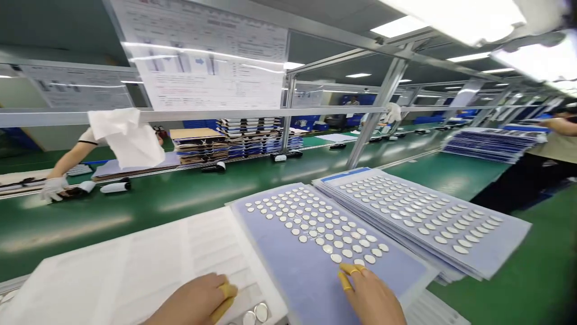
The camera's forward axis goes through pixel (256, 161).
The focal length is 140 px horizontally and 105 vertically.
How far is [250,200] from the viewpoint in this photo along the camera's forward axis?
2.049 feet

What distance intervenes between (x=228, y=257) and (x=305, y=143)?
1835 millimetres

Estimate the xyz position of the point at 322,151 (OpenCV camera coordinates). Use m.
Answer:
(0.842, -0.162, 1.793)

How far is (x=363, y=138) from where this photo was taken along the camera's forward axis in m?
0.737

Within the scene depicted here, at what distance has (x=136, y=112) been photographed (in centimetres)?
26.2

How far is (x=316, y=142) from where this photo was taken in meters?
1.954

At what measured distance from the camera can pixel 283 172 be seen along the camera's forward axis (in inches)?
64.27

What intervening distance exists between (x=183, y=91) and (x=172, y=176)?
3.020 ft

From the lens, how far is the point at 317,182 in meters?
0.741

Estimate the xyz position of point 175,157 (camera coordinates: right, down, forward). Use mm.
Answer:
(-605, -38, 1057)

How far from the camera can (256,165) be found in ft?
4.572

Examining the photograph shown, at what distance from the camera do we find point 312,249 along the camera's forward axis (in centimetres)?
41.9

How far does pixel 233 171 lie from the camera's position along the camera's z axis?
130.0cm

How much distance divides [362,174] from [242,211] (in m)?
0.720

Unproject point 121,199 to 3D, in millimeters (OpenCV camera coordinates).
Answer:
(-770, 286, 805)

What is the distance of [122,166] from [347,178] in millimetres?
889
